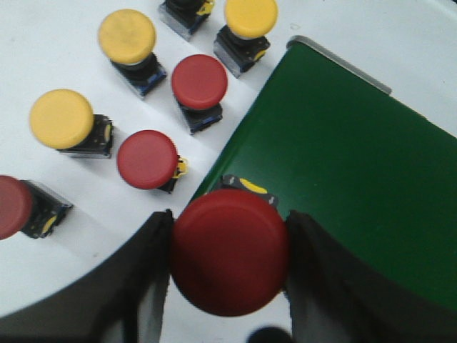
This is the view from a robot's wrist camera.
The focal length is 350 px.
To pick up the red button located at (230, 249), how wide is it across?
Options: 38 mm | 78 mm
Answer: 38 mm
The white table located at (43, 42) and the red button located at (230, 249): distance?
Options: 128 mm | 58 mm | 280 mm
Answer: 280 mm
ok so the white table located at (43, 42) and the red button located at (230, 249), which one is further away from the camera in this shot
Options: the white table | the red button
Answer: the white table
